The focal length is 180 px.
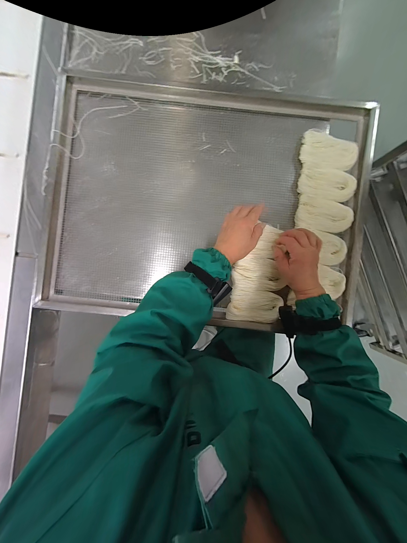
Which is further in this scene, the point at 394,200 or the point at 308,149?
the point at 394,200

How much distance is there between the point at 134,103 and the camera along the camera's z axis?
18.76 inches

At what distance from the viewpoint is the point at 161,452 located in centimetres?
15.8

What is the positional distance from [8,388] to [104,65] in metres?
0.87

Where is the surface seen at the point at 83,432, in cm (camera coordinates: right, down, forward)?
(-11.4, 15.3, 17.2)

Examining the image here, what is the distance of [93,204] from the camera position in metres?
0.47

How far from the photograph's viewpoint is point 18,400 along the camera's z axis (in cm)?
46.0

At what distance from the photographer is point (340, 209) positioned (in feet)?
1.53

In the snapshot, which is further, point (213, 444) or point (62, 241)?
point (62, 241)

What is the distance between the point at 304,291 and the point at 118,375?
363mm

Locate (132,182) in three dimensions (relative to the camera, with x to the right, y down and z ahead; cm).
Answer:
(-18.7, -23.6, 47.8)

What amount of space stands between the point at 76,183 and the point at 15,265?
262mm

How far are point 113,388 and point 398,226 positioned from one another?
1015 mm

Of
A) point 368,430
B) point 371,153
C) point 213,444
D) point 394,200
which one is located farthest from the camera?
point 394,200

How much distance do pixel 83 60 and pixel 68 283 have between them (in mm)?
583

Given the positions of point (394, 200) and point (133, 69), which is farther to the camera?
point (394, 200)

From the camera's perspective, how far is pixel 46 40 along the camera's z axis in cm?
45.1

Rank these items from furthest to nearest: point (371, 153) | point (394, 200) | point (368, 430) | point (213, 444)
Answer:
point (394, 200)
point (371, 153)
point (368, 430)
point (213, 444)

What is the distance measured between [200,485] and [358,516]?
0.484 ft

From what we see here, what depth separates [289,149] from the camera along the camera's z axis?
473mm

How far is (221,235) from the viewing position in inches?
15.70

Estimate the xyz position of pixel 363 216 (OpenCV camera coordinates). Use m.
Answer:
(0.713, -0.243, 0.806)

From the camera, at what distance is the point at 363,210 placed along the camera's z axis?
2.604 feet
